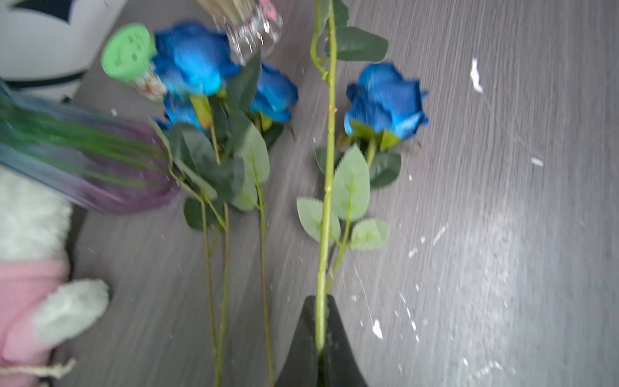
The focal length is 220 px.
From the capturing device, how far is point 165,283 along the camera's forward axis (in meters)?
0.224

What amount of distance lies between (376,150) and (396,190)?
1.63 inches

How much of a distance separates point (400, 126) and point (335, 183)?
62mm

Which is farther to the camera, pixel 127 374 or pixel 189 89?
pixel 127 374

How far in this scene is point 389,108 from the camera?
0.158 metres

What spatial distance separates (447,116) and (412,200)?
8.5cm

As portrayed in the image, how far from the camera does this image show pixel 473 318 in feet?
0.538

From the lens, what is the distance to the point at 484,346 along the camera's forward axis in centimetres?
15.8

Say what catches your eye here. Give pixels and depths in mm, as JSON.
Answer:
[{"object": "counter", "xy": [501, 235], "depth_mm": 173}]

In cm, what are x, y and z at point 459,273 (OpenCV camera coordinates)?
(11.5, 6.6, 17.3)

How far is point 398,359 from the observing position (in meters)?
0.167

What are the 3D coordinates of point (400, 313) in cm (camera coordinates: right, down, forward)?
(6.9, 9.6, 17.5)

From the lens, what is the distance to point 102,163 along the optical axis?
18.3 centimetres

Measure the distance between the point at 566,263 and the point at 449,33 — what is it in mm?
221

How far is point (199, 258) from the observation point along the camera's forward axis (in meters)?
0.224

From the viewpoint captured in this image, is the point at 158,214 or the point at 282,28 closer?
the point at 158,214

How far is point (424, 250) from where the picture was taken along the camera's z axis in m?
0.183

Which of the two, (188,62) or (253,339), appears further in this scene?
(253,339)
